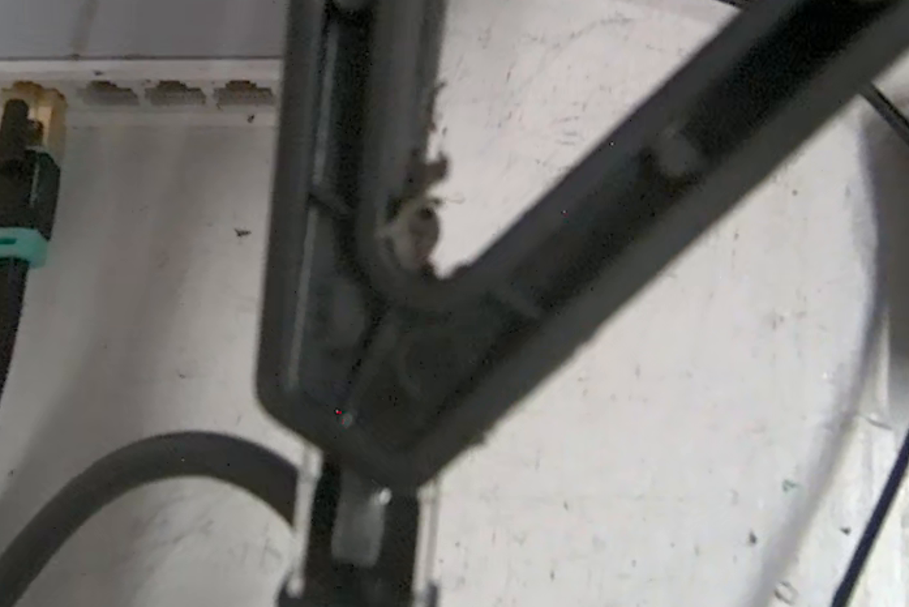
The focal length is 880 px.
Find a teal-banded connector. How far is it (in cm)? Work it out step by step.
Pixel: (34, 106)
Edges: (13, 259), (37, 85)
Apparent size = √((37 - 13)² + (259 - 85)²) = 176 px
True size ≈ 3.5 cm
Distance = focal length × true size / apparent size = 880 × 3.5 / 176 = 17.5 cm
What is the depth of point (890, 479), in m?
0.149
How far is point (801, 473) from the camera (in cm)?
16.0
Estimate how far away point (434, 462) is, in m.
0.065
